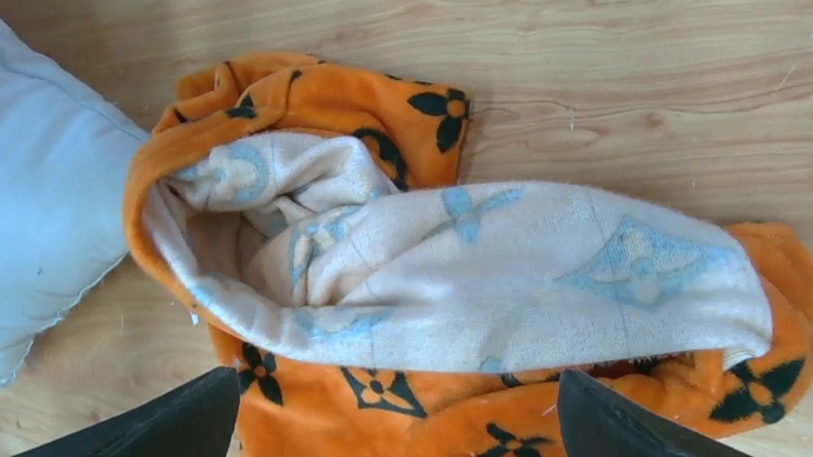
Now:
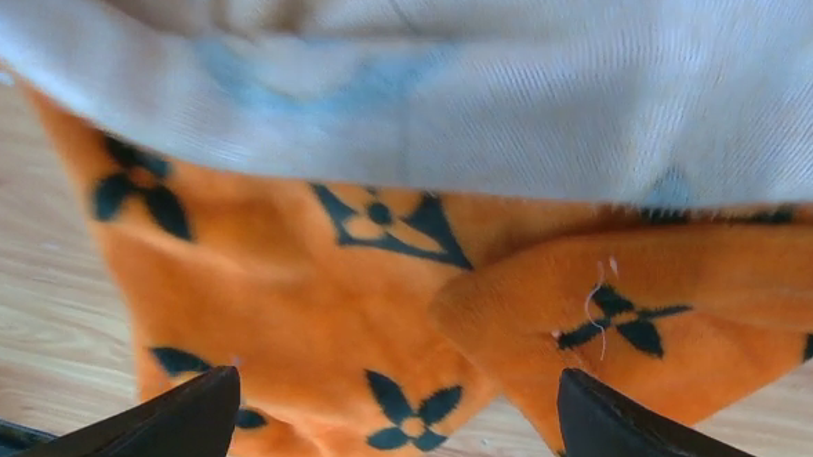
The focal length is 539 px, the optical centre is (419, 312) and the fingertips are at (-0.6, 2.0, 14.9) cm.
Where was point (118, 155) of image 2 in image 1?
[249, 360]
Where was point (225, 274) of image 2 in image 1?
[297, 424]
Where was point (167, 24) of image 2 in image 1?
[281, 305]
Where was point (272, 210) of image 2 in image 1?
[324, 388]
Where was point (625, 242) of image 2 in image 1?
[495, 398]
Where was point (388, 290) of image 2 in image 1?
[385, 434]
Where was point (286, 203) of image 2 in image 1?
[331, 384]
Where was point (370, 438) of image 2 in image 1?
out of view
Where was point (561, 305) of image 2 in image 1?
[471, 437]
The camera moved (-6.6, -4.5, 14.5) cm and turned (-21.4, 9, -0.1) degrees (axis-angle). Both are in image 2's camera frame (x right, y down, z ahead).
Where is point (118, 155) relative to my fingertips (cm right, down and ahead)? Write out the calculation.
Match in image 1: (249, 360)
Lens distortion: small, but there's too little parallax to triangulate reliably
Depth by eye ≈ 19.8 cm
Right of the camera ≈ -11.2 cm
Down from the camera ≈ -5.9 cm
Offset = (right, down, depth) - fingertips = (-11.2, -5.9, 19.8) - (-0.6, 2.0, 14.9) = (-10.6, -7.9, 4.9) cm
Between the fingers? no
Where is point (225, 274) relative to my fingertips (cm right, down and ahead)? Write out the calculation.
Match in image 1: (297, 424)
Lens distortion: small
Corrected for the turn = (297, 424) rotated by (21.4, -9, 0.1) degrees = (204, 220)
Parallax in y = 220 - 274 = -54 px
Pixels from centre = 220 - 312 = -92 px
Depth = (focal length × move down - pixels from centre × move ahead) / parallax = (539 × (-4.5) - (-92) × 14.5) / (-54) = (-2425.5 - (-1334)) / (-54) = -1091.5 / (-54) = 20.2 cm
Right of the camera = (x - centre x) × depth / focal length = (225 - 419) × 20.2 / 539 = -7.3 cm
Down from the camera = (y - centre y) × depth / focal length = (274 - 312) × 20.2 / 539 = -1.4 cm
Offset = (right, down, depth) - fingertips = (-7.3, -1.4, 20.2) - (-0.6, 2.0, 14.9) = (-6.7, -3.4, 5.3) cm
Between the fingers? no
